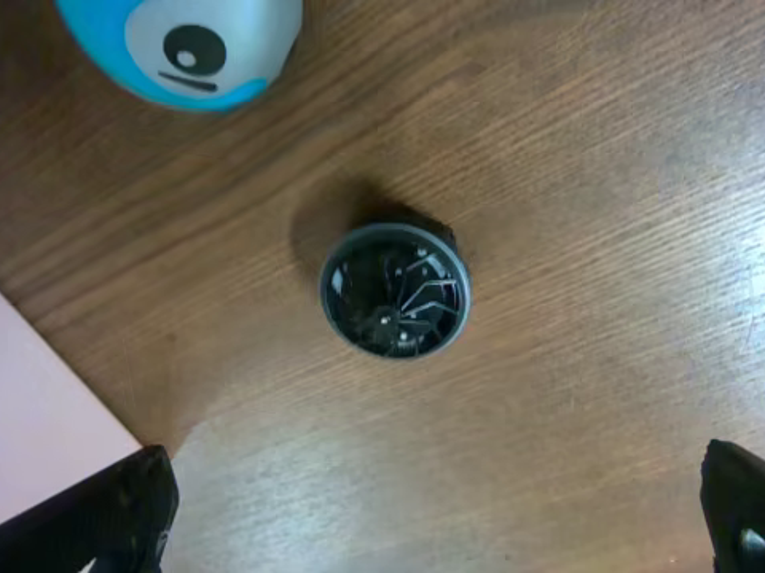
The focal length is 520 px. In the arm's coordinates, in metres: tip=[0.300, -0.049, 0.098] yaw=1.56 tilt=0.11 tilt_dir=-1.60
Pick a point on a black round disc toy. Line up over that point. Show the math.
Black round disc toy: pixel (394, 284)
Where the gripper would land: (453, 283)
Offset right in the picture ~ -0.020 m
Offset up in the picture ~ -0.001 m
Picture right, in the arm's axes = (cos(yaw), sin(yaw)) = (cos(1.56), sin(1.56)) = (0.011, 1.000)
Picture up, in the arm's axes = (-sin(yaw), cos(yaw)) = (-1.000, 0.011)
Move = offset right * picture right + offset up * picture up = -0.020 * (0.011, 1.000) + (-0.001) * (-1.000, 0.011) = (0.001, -0.020) m
Target = tip + move = (0.300, -0.049) + (0.001, -0.020) = (0.301, -0.069) m
Distance to move = sqrt(0.001**2 + (-0.020)**2) = 0.02002 m
Lined up before moving (within 0.02 m)? 0.02002 >= 0.02, so no
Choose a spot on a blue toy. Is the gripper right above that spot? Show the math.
Blue toy: pixel (193, 53)
Where the gripper would land: (453, 283)
Offset right in the picture ~ -0.062 m
Offset up in the picture ~ 0.070 m
Picture right, in the arm's axes = (cos(yaw), sin(yaw)) = (cos(1.56), sin(1.56)) = (0.011, 1.000)
Picture up, in the arm's axes = (-sin(yaw), cos(yaw)) = (-1.000, 0.011)
Move = offset right * picture right + offset up * picture up = -0.062 * (0.011, 1.000) + 0.070 * (-1.000, 0.011) = (-0.071, -0.061) m
Target = tip + move = (0.300, -0.049) + (-0.071, -0.061) = (0.229, -0.110) m
Distance to move = sqrt((-0.071)**2 + (-0.061)**2) = 0.094 m
Lined up (within 0.02 m)? 0.094 >= 0.02, so no
